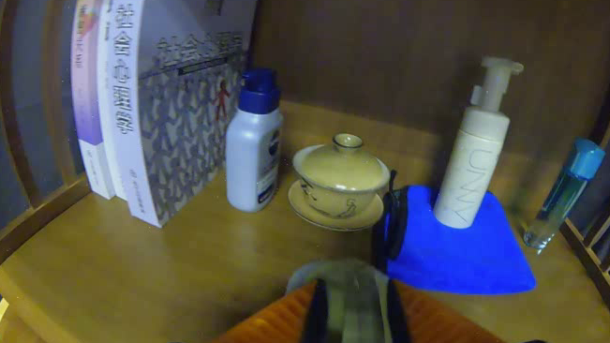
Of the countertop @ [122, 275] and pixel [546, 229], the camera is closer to the countertop @ [122, 275].
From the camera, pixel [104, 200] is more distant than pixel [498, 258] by 0.038 m.
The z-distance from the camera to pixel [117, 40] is 0.156 m.
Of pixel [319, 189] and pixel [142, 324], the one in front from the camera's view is pixel [142, 324].
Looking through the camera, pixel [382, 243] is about 0.237 m away.
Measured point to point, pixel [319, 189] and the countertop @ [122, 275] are 0.177 m apart.
